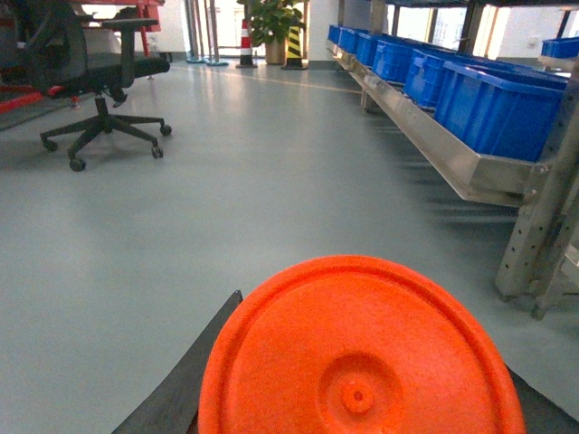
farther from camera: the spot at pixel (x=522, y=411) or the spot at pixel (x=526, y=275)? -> the spot at pixel (x=526, y=275)
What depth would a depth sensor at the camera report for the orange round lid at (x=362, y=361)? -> 6.6 cm
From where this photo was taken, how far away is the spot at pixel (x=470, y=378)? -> 6.4 cm
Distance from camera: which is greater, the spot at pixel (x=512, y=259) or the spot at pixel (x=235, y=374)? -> the spot at pixel (x=512, y=259)
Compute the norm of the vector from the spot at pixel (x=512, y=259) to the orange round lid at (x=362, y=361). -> 97.4 cm
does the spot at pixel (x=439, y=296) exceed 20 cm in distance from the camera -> no
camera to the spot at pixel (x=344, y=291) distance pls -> 6.8 cm
